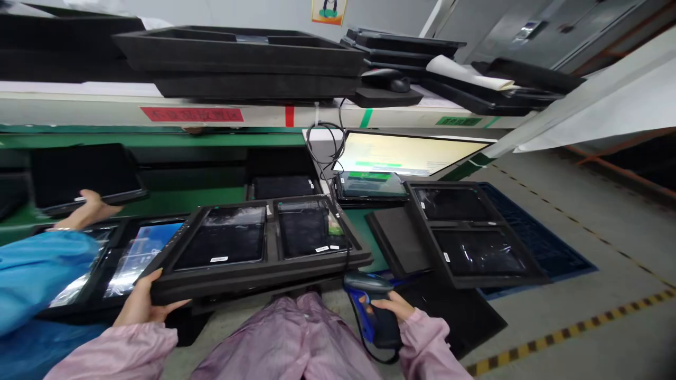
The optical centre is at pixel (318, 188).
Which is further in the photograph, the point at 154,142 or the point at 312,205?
the point at 154,142

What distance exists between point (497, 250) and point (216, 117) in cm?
90.1

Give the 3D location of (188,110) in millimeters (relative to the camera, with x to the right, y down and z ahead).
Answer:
(-212, -170, 274)

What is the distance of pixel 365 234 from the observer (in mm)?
627

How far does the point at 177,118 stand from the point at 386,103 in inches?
15.05

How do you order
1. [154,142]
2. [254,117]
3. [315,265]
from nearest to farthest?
1. [254,117]
2. [315,265]
3. [154,142]

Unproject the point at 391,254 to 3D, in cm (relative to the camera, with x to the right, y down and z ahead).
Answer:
(24.3, 28.5, 55.0)

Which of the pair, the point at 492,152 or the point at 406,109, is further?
the point at 492,152

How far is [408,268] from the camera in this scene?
508mm

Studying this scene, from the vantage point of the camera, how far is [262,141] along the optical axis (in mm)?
956

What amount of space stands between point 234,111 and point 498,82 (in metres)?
0.51

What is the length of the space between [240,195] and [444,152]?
872 millimetres

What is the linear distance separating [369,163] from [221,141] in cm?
79.8

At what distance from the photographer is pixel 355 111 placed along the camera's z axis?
13.00 inches

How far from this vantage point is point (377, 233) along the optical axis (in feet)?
1.99

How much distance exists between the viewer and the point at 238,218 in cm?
136.8

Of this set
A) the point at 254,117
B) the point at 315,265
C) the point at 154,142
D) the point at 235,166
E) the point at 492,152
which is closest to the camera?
the point at 254,117

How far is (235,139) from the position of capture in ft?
3.12

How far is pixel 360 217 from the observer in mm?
667

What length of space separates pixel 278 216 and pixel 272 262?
186mm

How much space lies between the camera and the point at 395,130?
44.4cm

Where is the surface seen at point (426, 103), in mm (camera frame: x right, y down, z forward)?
(253, -260, 385)

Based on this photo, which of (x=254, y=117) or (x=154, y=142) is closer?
(x=254, y=117)
